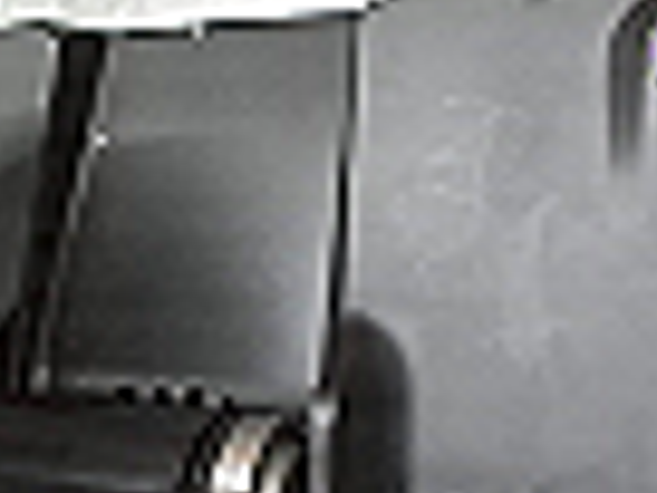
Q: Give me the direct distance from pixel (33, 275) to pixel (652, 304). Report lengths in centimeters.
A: 33.1 centimeters
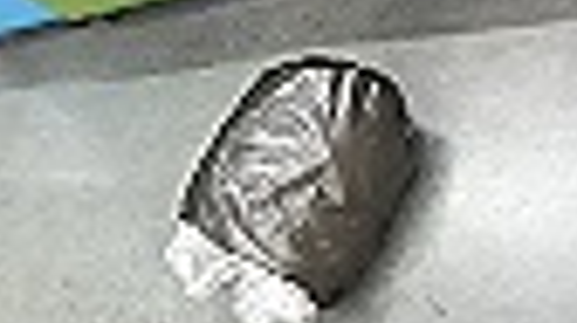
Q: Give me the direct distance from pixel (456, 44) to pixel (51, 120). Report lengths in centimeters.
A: 102.3 centimeters
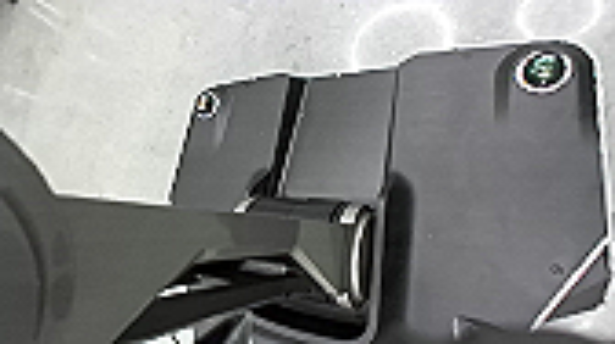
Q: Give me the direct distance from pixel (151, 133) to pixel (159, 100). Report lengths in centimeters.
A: 11.9 centimeters
